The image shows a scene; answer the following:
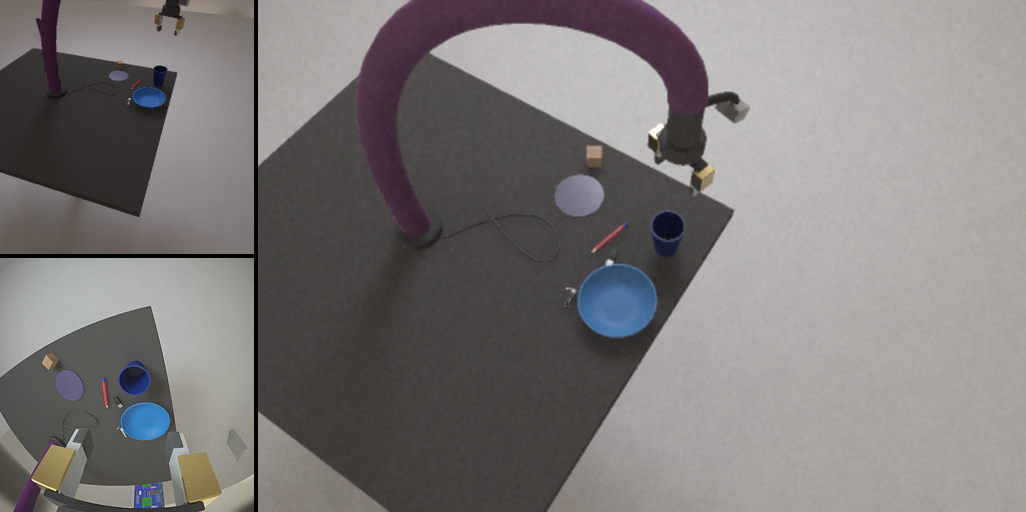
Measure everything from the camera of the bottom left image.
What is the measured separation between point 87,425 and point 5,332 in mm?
1955

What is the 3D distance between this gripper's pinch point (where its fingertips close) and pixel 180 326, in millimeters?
1160

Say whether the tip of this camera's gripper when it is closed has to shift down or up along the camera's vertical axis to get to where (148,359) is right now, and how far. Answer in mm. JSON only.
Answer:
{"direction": "up", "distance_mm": 114}

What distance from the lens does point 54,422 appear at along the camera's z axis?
454mm

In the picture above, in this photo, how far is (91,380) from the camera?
1.190ft

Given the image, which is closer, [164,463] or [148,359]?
[148,359]

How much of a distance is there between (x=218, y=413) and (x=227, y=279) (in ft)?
5.082

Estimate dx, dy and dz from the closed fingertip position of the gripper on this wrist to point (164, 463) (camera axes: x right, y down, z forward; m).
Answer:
(0.154, 0.292, 0.376)

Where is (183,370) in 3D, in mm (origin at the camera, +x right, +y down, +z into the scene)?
(534, -140, 1163)

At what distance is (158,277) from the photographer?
0.855 metres

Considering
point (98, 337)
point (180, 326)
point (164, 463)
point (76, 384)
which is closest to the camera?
point (98, 337)

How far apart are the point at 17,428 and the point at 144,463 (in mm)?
702

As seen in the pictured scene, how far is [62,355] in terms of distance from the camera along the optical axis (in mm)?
343

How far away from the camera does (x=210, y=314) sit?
3.007 ft

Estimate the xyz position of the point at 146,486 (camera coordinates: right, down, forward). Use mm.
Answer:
(248, 1494, 1503)

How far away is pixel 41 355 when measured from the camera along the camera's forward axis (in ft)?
1.150

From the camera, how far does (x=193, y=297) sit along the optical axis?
882 mm

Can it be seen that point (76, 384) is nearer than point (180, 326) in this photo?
Yes

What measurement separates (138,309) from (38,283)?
1.555m

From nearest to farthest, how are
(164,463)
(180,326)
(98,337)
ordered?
1. (98,337)
2. (164,463)
3. (180,326)

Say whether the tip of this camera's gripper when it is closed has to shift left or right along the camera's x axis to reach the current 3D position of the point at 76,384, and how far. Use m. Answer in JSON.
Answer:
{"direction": "left", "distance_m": 0.150}

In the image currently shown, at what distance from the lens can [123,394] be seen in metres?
0.370

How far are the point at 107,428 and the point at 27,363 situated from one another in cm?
36.3

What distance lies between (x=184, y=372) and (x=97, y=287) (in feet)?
3.783

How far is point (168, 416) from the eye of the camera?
349 mm

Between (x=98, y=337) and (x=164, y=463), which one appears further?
(x=164, y=463)

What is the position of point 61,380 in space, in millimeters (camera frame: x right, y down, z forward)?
(-201, -15, 370)
